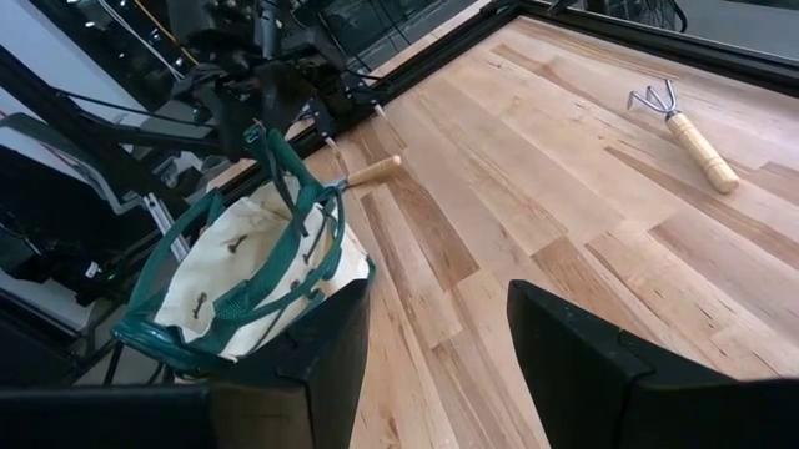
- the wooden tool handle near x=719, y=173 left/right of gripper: right
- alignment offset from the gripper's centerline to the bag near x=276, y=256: 4.5 inches left / 3.2 inches down
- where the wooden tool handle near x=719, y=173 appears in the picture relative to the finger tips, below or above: above
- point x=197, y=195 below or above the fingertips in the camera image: above
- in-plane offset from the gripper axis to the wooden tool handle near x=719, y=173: 9.8 inches right / 0.8 inches down
